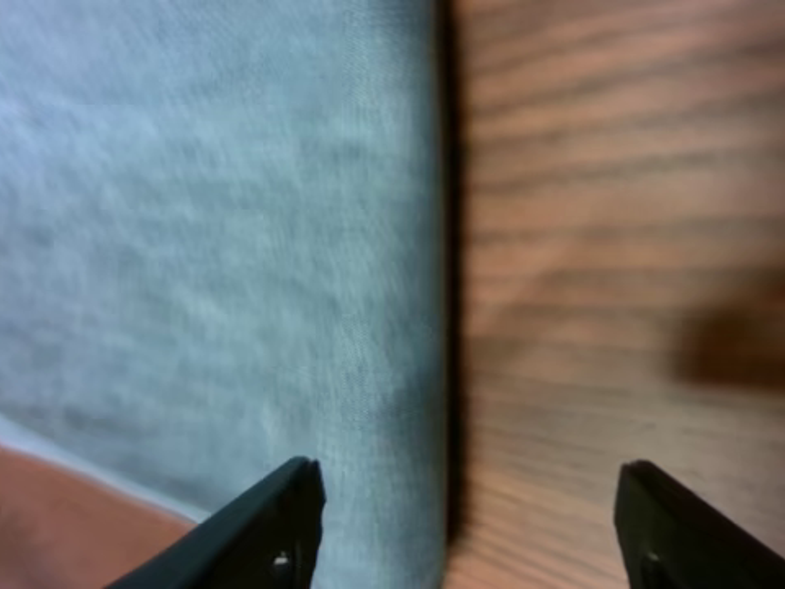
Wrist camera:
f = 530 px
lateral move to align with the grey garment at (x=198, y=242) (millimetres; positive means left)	88
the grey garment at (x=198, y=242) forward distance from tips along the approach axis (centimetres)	8.9
